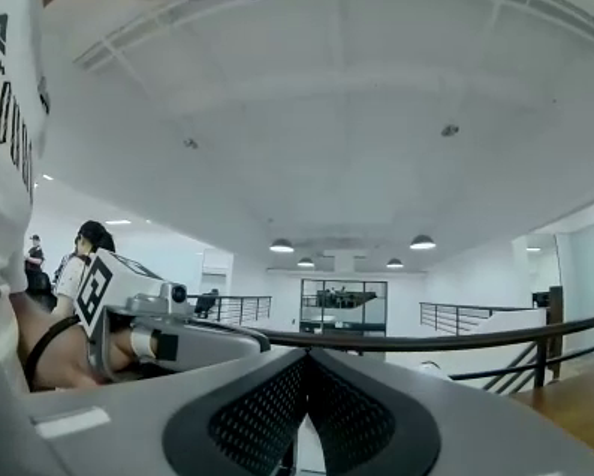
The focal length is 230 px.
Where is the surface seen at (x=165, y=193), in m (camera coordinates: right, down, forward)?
(-2.180, -0.722, 3.432)

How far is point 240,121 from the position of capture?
3097 mm

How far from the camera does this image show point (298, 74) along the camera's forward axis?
7.475 ft

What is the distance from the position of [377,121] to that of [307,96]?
1066 millimetres

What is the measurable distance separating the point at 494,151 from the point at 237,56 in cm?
419.8

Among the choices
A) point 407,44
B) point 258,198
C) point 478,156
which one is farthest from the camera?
point 258,198

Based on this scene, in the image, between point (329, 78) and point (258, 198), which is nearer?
point (329, 78)

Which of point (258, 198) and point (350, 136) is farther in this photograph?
point (258, 198)

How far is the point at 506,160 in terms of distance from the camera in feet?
9.03

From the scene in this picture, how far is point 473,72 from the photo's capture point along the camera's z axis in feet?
5.84

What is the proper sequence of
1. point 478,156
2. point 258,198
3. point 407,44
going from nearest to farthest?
point 407,44, point 478,156, point 258,198

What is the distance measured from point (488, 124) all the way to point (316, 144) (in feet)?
8.88

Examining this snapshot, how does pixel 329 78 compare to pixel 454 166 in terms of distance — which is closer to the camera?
pixel 329 78

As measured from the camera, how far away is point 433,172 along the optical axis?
3.84 metres

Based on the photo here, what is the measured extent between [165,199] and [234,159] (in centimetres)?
140.9

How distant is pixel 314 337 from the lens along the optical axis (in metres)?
1.12

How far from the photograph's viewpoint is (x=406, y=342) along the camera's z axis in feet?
3.35

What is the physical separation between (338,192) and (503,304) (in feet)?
13.84

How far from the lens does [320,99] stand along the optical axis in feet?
8.60

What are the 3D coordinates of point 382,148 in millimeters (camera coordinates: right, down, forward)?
(1395, -1476, 3415)

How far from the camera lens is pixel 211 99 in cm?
265.8

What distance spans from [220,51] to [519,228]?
15.830ft

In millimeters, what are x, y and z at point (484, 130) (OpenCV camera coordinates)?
(2811, -1634, 2581)
